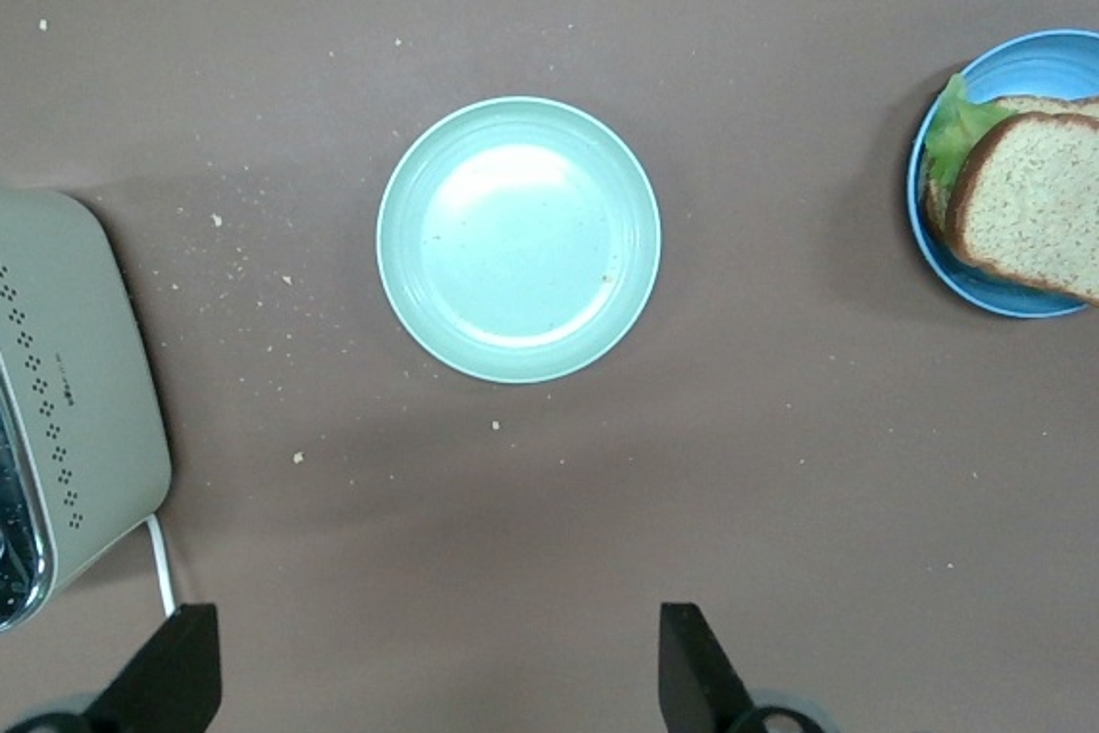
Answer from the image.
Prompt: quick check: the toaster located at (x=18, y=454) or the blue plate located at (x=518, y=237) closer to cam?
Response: That would be the toaster.

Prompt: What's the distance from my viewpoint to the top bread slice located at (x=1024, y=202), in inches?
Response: About 19.0 inches from the camera.

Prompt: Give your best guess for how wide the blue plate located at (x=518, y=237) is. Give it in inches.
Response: 7.8 inches

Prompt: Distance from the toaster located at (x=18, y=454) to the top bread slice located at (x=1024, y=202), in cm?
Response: Best guess: 62.0 centimeters.

